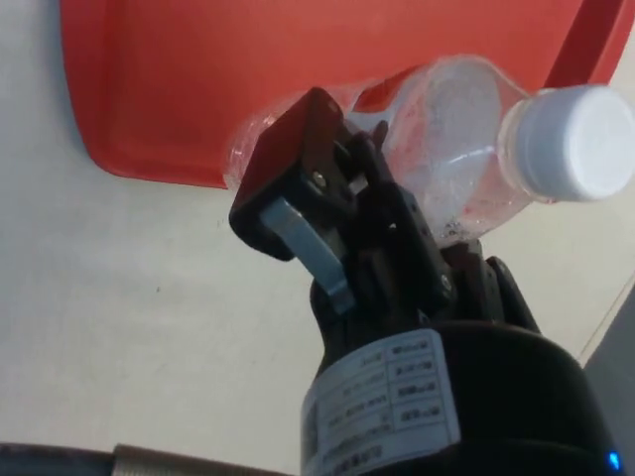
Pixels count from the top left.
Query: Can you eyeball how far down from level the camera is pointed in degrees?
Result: 52°.
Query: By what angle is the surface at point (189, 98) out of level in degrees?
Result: 1°.
